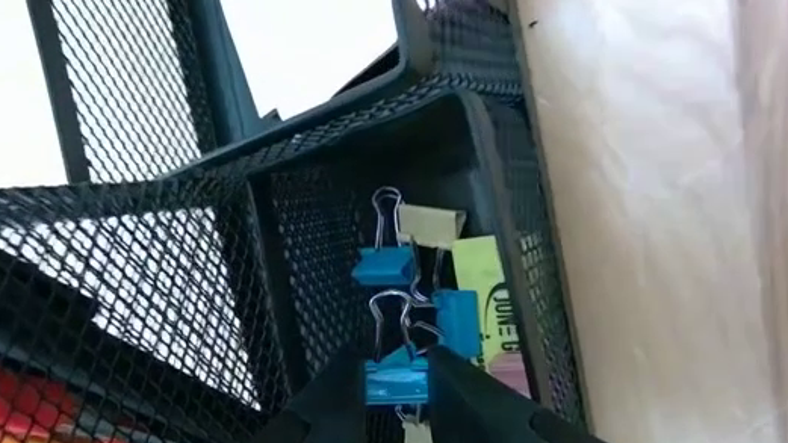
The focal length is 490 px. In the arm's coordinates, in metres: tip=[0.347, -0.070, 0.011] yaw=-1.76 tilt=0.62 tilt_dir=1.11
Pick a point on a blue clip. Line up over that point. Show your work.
Blue clip: at (456, 303)
Going straight down, the gripper lands at: (437, 336)
Offset right in the image ≈ 0.005 m
Offset up in the image ≈ 0.010 m
Image right, in the arm's axes = (cos(yaw), sin(yaw)) = (cos(-1.76), sin(-1.76)) = (-0.188, -0.982)
Image up, in the arm's axes = (-sin(yaw), cos(yaw)) = (0.982, -0.188)
Move = offset right * image right + offset up * image up = 0.005 * (-0.188, -0.982) + 0.010 * (0.982, -0.188) = (0.009, -0.007) m
New position = tip + move = (0.347, -0.070) + (0.009, -0.007) = (0.356, -0.077) m
Length of the move = sqrt(0.009^2 + (-0.007)^2) = 0.011 m
Lined up to begin with (within 0.02 m)? 0.011 < 0.02, so yes
